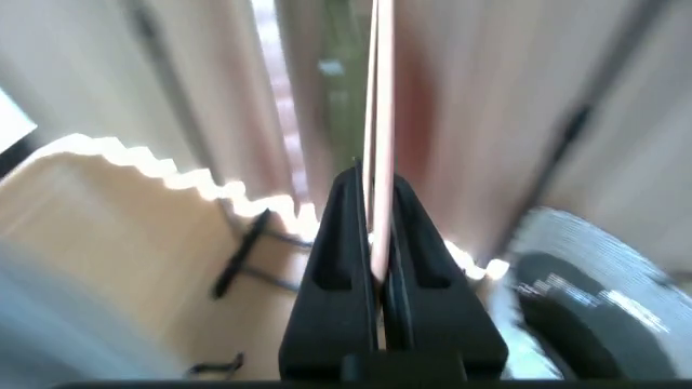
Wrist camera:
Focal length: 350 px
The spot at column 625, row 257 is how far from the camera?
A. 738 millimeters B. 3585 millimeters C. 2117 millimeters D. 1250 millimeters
A. 738 millimeters

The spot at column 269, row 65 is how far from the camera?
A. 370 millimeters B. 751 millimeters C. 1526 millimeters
B. 751 millimeters

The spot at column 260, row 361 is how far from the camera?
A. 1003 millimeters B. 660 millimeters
A. 1003 millimeters

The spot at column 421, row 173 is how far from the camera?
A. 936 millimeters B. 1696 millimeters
A. 936 millimeters

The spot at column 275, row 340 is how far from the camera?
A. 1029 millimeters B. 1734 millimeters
A. 1029 millimeters

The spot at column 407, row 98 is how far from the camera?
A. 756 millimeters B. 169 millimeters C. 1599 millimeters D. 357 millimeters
A. 756 millimeters

